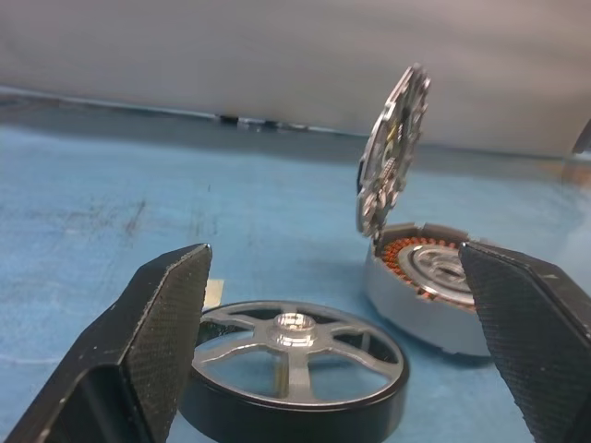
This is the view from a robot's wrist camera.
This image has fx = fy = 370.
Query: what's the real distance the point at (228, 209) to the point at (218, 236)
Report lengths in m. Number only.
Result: 0.053
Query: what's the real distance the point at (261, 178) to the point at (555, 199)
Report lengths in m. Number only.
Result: 0.435
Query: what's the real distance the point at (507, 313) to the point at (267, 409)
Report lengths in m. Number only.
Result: 0.080
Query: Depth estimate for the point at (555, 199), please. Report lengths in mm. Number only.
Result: 534
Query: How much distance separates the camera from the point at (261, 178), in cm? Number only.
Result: 42.4
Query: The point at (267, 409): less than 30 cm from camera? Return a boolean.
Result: true
